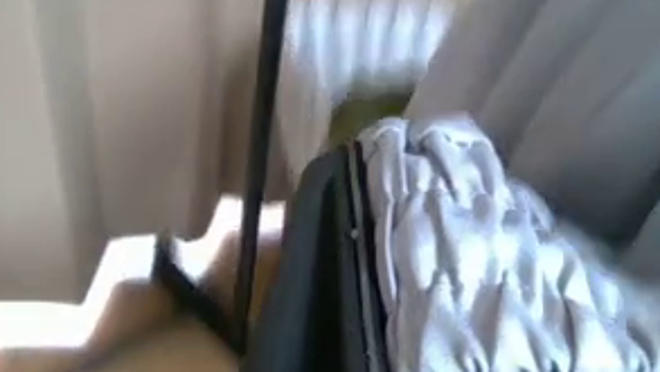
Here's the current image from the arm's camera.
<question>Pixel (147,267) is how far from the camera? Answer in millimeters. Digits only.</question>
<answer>980</answer>
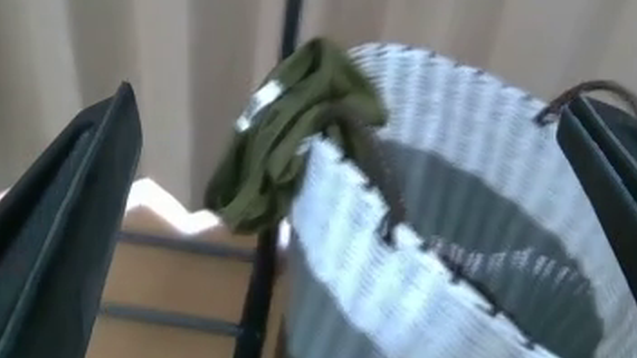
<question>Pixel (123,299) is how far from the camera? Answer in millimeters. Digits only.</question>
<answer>938</answer>
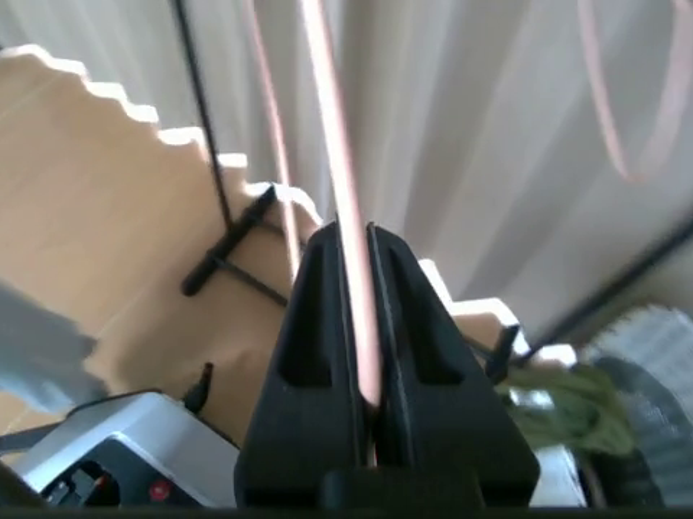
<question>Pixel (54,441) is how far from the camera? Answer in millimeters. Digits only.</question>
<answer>727</answer>
